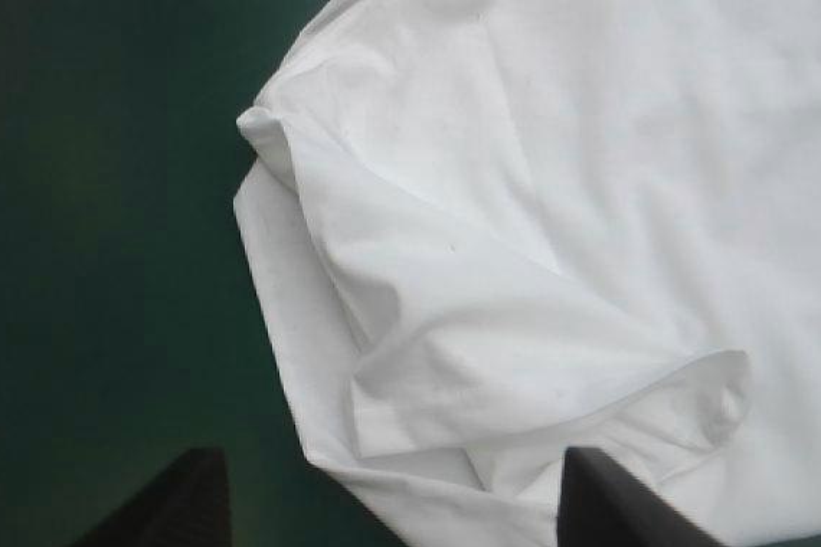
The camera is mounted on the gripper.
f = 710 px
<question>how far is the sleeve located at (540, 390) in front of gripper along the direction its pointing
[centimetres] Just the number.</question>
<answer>13.9</answer>
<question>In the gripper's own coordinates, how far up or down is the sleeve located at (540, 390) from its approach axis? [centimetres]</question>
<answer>down: 5.2</answer>
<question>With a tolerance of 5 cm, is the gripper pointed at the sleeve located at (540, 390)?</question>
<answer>No.</answer>
